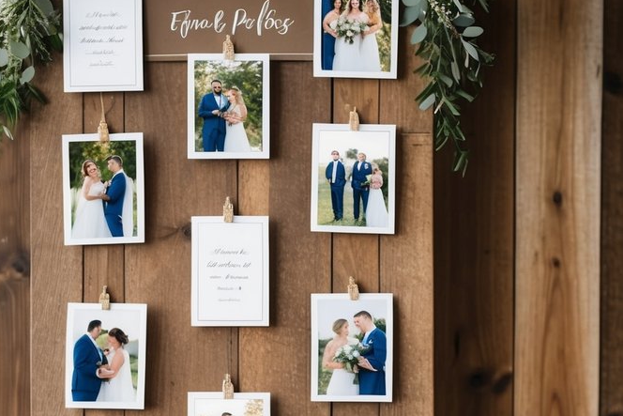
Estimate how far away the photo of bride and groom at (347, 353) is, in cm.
355.5
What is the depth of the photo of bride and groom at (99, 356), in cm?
356.3
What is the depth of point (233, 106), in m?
3.550
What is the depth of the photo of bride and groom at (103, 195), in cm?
356.0
